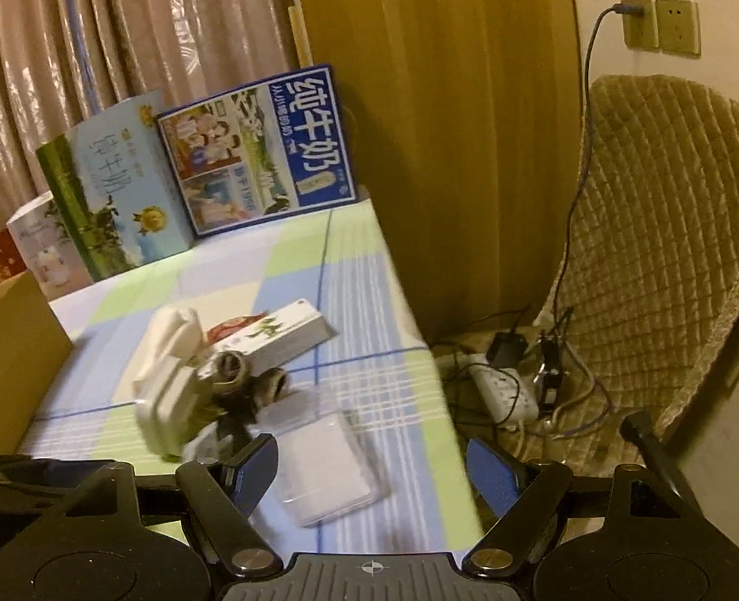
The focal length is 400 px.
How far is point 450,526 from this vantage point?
0.200 m

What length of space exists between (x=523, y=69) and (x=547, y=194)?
0.875ft

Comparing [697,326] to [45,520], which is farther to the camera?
[697,326]

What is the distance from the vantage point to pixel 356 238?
0.527 metres

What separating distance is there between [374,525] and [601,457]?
0.495 meters

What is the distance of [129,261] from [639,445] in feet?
2.397

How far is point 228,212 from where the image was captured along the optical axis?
0.628m

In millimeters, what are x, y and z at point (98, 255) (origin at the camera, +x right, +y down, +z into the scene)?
(-465, -91, 587)

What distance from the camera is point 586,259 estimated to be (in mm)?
680

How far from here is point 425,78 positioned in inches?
24.74

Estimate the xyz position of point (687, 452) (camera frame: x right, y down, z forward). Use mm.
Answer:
(572, 253, 526)

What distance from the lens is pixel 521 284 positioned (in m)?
0.885

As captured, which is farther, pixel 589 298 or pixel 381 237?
pixel 589 298

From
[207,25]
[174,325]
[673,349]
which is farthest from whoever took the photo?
[207,25]

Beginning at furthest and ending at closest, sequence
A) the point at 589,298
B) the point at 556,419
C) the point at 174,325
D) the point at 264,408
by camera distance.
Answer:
the point at 589,298
the point at 556,419
the point at 174,325
the point at 264,408

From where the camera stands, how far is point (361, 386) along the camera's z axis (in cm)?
31.1

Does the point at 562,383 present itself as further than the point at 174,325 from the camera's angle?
Yes

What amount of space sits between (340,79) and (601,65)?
1.553 ft

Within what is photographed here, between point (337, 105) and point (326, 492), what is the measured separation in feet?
1.674

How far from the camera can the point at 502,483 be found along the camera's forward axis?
9.3 cm

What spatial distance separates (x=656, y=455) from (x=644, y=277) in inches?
15.82

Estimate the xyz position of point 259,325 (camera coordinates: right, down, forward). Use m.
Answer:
(-0.098, 0.021, 0.354)

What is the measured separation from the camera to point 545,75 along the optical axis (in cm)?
64.1
